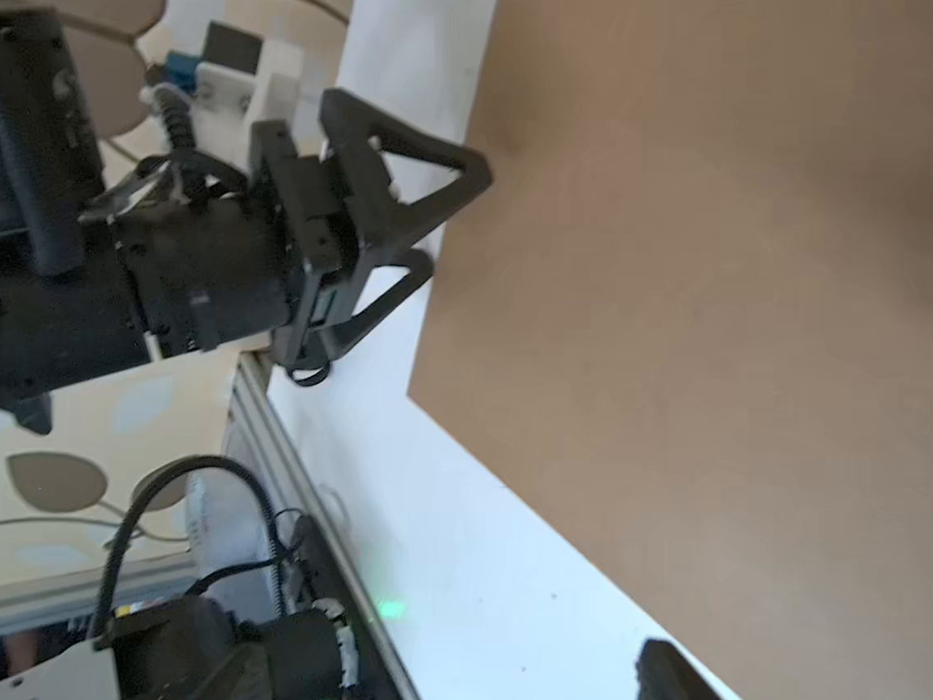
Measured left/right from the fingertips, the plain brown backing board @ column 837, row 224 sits 120 mm right.
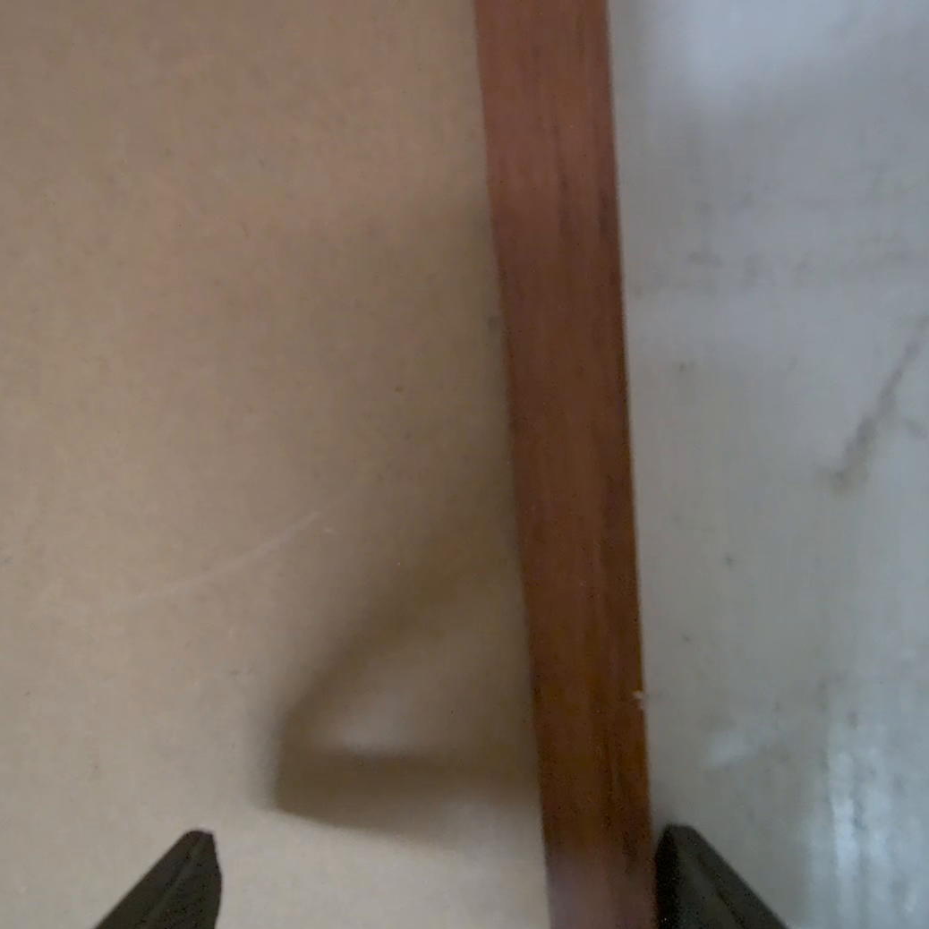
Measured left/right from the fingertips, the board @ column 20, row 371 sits 76 mm left.
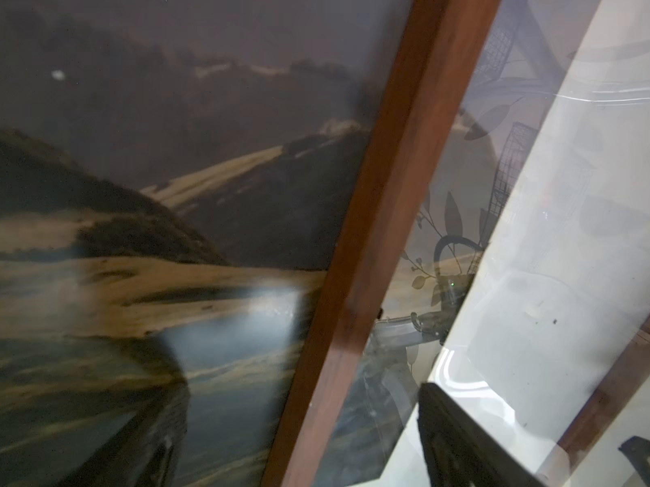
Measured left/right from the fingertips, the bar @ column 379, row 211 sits 25 mm right.
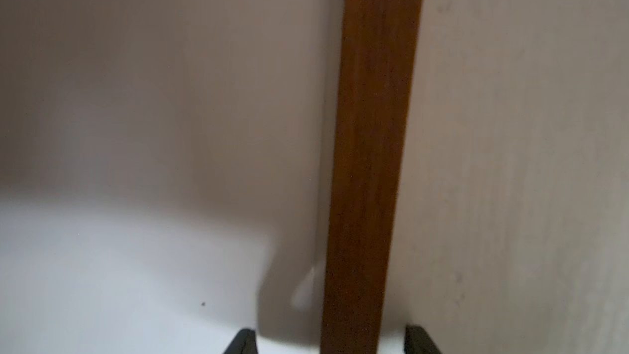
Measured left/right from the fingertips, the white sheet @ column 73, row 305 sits 89 mm left.
